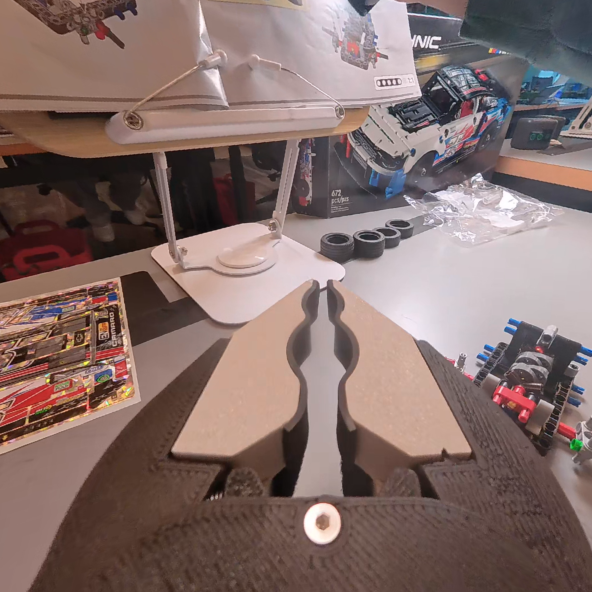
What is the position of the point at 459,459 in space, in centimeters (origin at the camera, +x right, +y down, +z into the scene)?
(3.4, 3.4, 5.9)

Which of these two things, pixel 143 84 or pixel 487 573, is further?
pixel 143 84

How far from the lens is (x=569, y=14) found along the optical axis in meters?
0.184

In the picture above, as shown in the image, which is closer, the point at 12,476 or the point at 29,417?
the point at 12,476

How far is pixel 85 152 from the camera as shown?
238mm

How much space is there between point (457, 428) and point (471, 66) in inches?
24.31

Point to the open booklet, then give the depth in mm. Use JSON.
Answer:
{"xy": [115, 22], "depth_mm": 217}

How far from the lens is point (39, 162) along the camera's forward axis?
1.330 metres

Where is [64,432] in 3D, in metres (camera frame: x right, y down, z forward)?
(-0.148, 0.091, 0.213)

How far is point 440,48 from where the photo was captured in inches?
17.77

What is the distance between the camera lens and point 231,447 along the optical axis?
0.065m

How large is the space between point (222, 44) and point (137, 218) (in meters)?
2.253

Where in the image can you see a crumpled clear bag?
(482,214)

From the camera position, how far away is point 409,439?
64mm

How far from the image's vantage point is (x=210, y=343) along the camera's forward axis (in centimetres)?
28.0

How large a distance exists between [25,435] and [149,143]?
0.217m

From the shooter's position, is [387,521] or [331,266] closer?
[387,521]

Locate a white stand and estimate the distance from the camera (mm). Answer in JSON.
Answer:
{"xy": [243, 266], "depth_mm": 375}

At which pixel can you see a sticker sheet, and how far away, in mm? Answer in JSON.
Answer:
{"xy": [35, 362], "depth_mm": 269}

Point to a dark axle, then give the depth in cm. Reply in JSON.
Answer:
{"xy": [591, 440], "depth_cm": 15.6}

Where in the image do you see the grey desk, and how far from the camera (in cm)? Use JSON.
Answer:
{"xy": [475, 282], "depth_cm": 34.5}

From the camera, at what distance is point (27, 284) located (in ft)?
1.239

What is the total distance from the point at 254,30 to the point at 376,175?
29.6 cm
